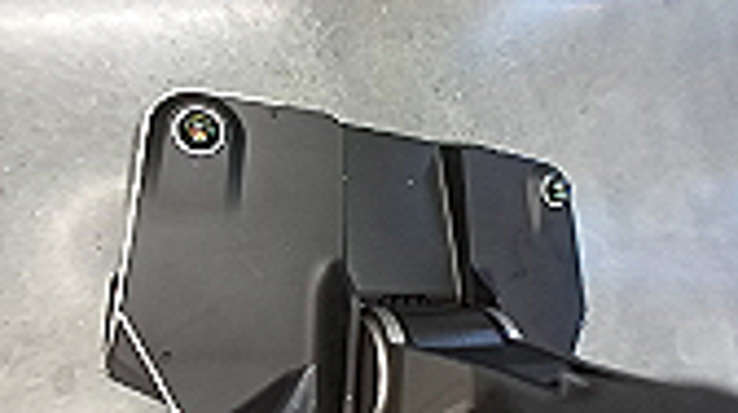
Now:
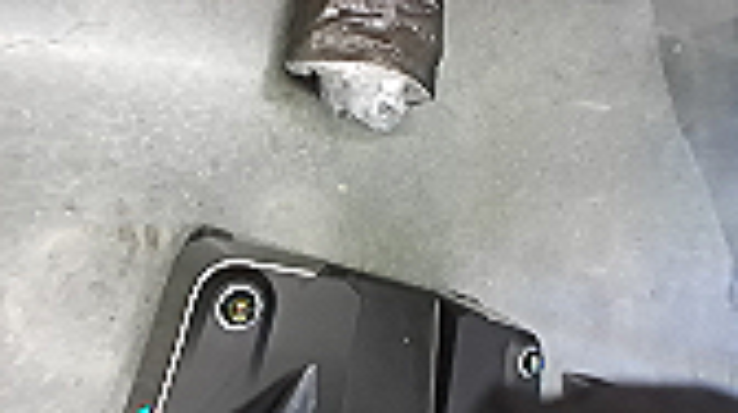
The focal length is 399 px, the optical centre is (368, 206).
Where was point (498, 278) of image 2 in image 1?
hidden
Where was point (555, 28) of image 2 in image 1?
out of view
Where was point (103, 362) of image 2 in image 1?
[99, 278]
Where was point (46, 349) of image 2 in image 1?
[35, 270]
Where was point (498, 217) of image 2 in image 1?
[498, 93]
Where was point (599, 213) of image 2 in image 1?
[609, 80]
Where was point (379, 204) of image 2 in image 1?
[364, 88]
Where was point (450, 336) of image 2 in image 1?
[457, 172]
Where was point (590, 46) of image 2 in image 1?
out of view
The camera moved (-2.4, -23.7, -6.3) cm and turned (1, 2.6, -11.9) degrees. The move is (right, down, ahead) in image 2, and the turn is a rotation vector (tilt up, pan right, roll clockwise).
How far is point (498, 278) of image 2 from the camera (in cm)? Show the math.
In image 1: hidden, so can't triangulate
Depth ≈ 113.0 cm
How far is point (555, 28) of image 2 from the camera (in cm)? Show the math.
In image 1: out of view, so can't triangulate
Depth ≈ 123.1 cm
